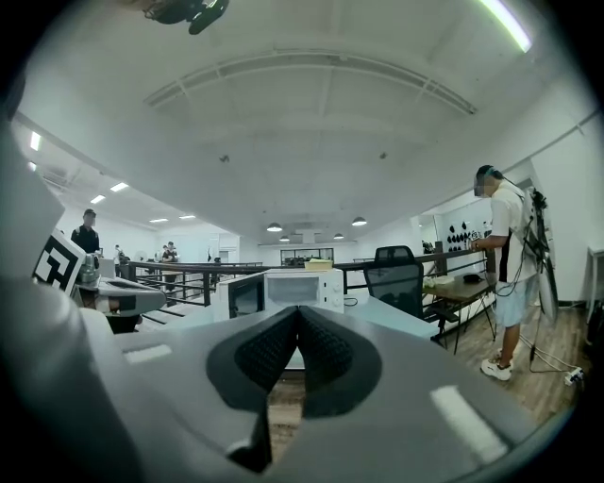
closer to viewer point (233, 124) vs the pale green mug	Not in this picture
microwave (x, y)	(293, 288)
